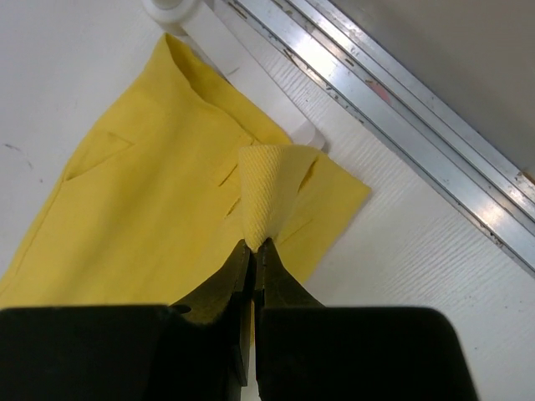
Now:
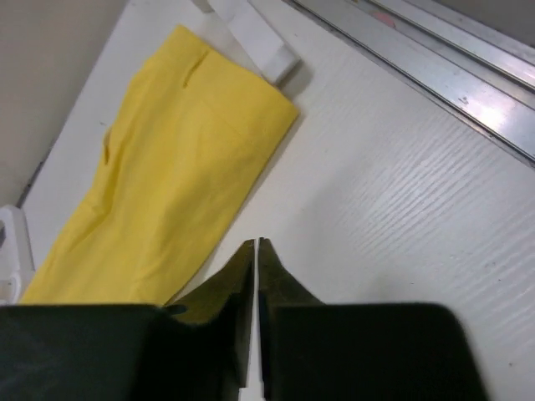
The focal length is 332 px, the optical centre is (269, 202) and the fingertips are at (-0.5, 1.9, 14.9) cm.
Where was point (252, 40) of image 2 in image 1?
[270, 105]
